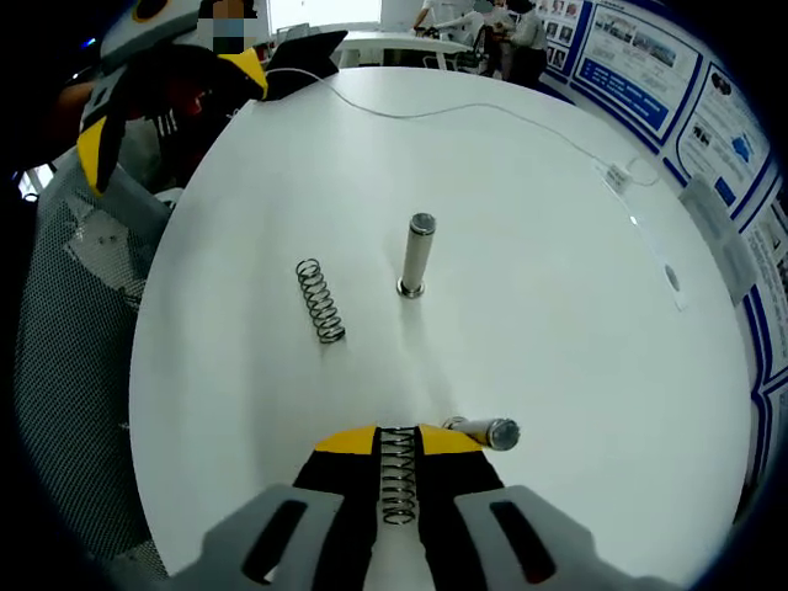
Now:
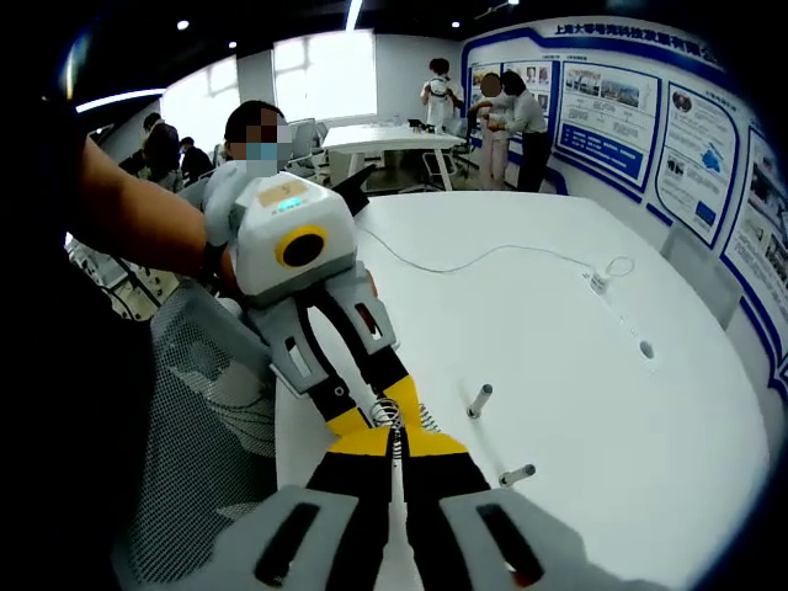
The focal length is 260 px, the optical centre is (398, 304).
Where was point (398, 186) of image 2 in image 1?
hidden
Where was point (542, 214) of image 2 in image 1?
[548, 107]
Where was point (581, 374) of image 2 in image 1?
[596, 271]
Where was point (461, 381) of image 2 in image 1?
[392, 232]
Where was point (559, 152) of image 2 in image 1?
[576, 82]
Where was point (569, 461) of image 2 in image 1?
[573, 410]
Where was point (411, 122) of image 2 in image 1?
[416, 29]
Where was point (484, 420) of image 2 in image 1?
[425, 304]
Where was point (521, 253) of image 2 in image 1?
[517, 122]
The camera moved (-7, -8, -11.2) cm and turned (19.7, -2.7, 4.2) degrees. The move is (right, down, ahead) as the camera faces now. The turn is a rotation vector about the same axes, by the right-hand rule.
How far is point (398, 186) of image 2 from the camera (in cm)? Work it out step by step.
In image 1: hidden, so can't triangulate
Depth ≈ 263.1 cm
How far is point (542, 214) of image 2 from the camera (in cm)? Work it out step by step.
In image 1: (548, 107)
Lens distortion: too large to triangulate
Depth ≈ 67.5 cm
